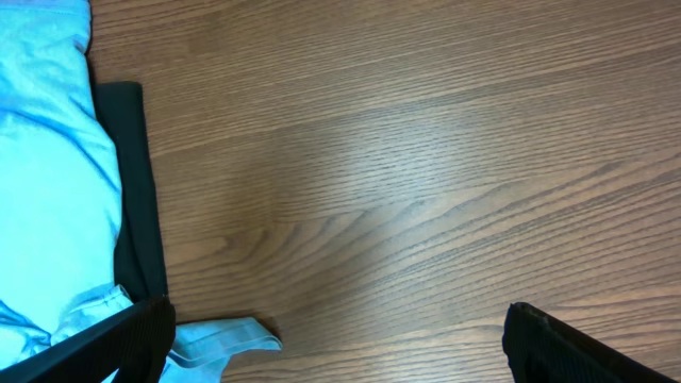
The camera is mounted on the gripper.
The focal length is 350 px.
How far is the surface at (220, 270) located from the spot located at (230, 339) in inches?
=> 2.4
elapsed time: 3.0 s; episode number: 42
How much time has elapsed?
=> 3.0 seconds
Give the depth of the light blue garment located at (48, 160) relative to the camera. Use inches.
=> 11.8
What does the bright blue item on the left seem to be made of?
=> It seems to be made of soft fabric.
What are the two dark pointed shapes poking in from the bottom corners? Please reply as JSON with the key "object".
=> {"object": "gripper fingers"}
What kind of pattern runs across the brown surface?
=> It has a wood grain pattern of fine, wavy dark lines.
